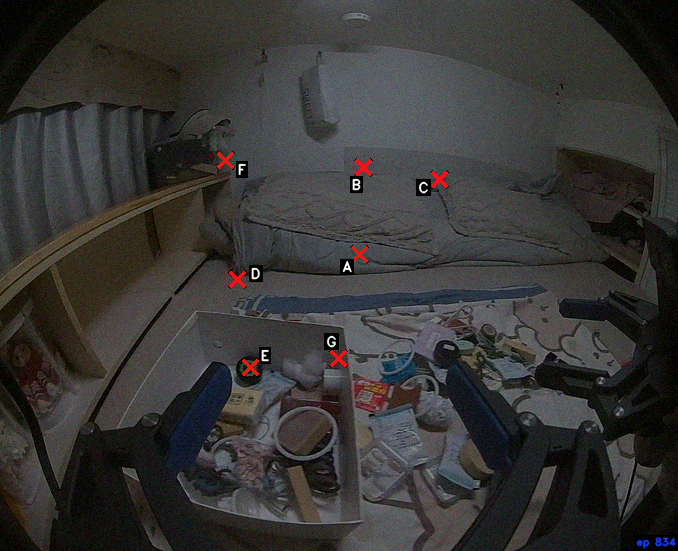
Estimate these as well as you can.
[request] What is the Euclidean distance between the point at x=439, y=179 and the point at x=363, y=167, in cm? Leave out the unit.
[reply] 38.7
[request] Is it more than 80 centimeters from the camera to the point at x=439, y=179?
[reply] yes
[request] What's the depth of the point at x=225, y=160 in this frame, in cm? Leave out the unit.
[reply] 109.0
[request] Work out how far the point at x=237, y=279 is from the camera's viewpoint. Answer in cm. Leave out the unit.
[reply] 78.8
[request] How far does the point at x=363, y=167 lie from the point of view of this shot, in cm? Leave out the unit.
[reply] 119.0
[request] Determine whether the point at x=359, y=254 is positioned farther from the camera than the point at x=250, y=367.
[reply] yes
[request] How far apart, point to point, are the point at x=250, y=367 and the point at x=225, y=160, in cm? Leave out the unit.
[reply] 108.3
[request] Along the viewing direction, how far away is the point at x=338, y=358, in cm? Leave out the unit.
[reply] 42.6
